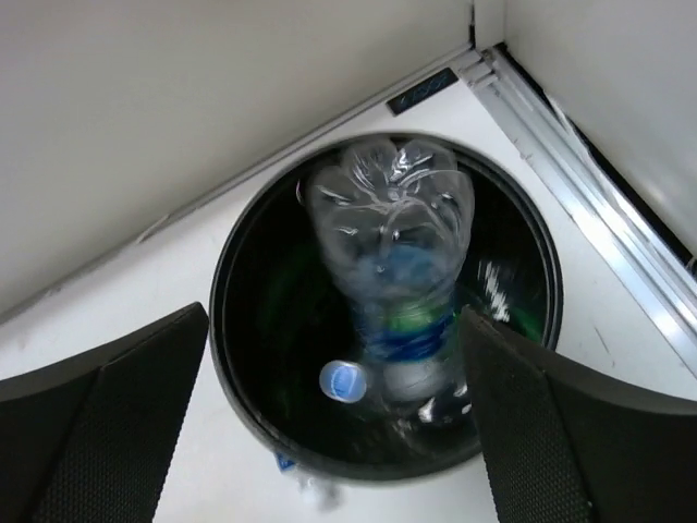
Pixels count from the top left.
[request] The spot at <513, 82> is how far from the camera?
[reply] 62.8 centimetres
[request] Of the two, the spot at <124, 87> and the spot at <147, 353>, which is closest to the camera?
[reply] The spot at <147, 353>
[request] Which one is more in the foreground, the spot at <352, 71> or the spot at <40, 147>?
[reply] The spot at <40, 147>
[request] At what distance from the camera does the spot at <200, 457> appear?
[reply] 56.3 centimetres
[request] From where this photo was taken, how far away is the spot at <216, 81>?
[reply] 53.4 centimetres
